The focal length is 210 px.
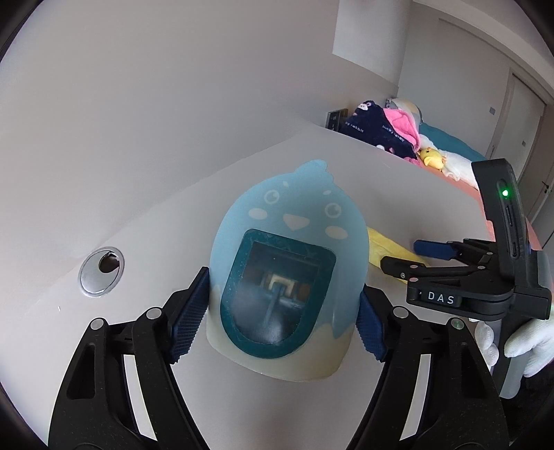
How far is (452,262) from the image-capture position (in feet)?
0.716

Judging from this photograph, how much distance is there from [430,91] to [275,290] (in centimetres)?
313.0

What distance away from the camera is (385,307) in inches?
3.04

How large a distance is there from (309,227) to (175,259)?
0.154 m

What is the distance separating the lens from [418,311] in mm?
168

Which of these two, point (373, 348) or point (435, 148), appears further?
point (435, 148)

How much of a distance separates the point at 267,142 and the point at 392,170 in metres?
0.265

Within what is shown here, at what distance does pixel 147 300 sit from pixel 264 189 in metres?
0.147

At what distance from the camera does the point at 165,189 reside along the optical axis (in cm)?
24.5

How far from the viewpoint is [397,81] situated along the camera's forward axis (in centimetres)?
188.3

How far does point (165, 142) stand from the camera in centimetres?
21.3

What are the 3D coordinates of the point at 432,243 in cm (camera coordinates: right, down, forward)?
(17.6, 2.5, 19.6)

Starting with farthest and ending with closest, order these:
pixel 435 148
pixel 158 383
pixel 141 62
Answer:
pixel 435 148 > pixel 141 62 > pixel 158 383

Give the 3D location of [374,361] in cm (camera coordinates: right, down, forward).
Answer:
(7.8, 11.4, 13.3)

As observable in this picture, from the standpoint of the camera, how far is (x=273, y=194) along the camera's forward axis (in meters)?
0.102

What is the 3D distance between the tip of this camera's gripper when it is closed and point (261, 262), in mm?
41

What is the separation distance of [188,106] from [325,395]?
1.035ft

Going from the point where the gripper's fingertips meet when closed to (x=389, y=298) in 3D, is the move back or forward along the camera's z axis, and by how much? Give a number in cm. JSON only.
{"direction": "forward", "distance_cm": 4.9}

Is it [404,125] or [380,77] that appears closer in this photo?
[404,125]

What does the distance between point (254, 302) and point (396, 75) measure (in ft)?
8.354

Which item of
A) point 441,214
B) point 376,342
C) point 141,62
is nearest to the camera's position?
point 376,342

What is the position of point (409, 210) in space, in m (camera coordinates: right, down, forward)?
(0.210, -0.017, 0.296)

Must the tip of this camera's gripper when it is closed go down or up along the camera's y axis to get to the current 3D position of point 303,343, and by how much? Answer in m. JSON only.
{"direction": "down", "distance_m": 0.020}

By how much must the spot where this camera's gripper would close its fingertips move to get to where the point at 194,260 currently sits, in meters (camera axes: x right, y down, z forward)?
(-0.081, 0.003, 0.063)

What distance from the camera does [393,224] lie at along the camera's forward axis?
267 mm

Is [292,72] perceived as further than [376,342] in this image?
Yes

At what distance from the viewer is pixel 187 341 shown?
7.4 cm
